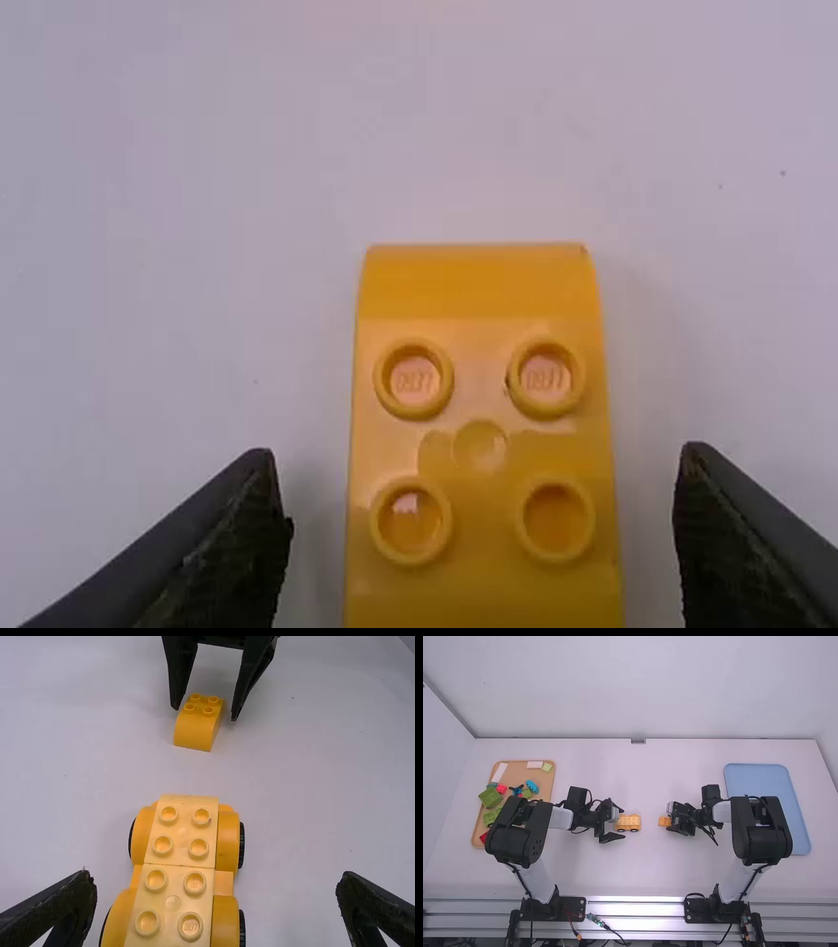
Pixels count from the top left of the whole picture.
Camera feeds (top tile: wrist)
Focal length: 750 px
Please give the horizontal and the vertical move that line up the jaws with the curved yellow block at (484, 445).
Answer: 0.0 cm right / 1.2 cm up.
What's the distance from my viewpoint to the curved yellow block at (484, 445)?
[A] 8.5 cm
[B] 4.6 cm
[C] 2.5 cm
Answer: A
